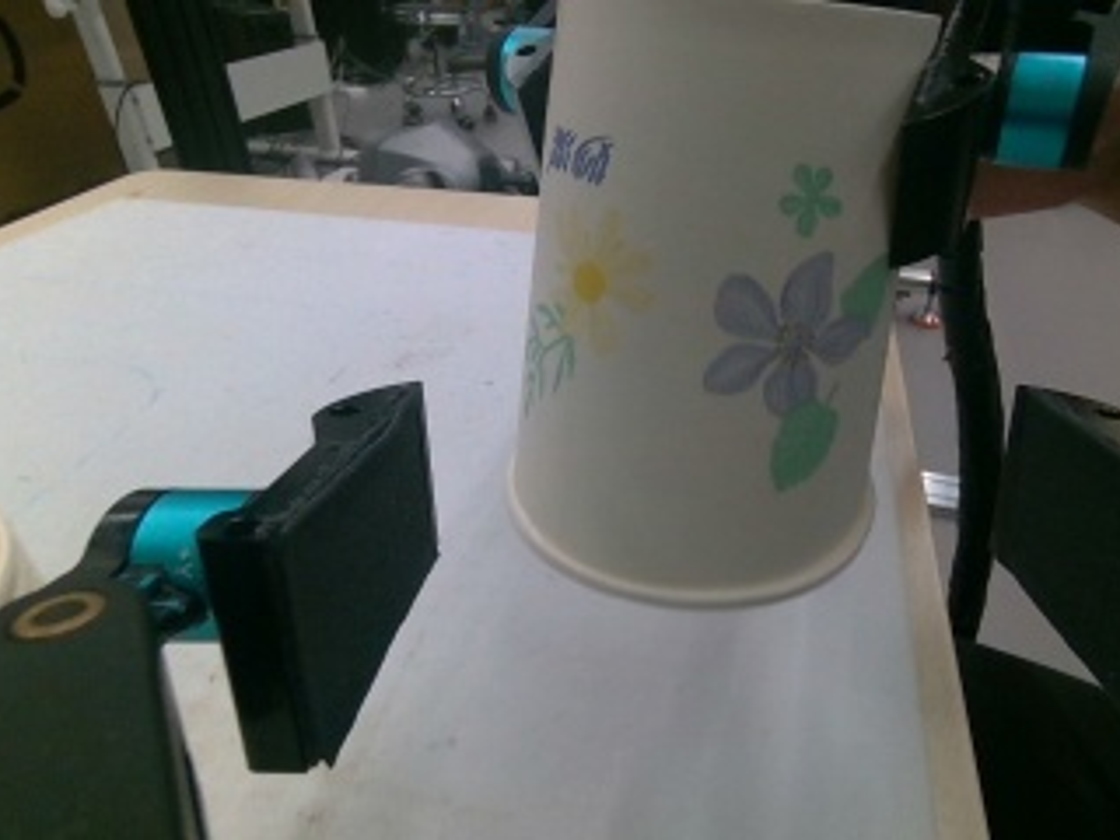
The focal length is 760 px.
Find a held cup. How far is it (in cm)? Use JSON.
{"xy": [701, 316], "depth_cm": 9.9}
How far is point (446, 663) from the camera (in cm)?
21.5
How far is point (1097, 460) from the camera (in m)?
0.081
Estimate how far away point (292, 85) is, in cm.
230.3
